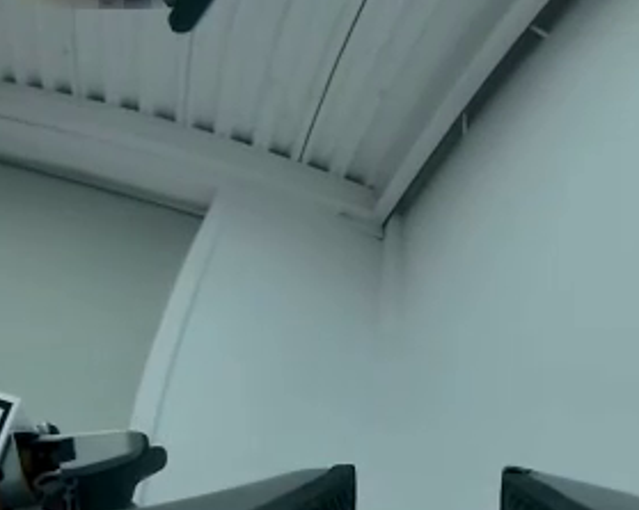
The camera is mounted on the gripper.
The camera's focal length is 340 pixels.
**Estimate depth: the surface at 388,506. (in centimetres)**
roughly 118.1 cm

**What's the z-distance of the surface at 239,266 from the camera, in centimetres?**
roughly 176.4 cm

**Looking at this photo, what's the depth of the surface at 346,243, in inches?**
roughly 79.6 in

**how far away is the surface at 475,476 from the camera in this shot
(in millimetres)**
roughly 797 mm

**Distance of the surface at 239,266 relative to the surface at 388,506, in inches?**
roughly 50.7 in

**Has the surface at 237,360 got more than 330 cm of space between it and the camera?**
nope

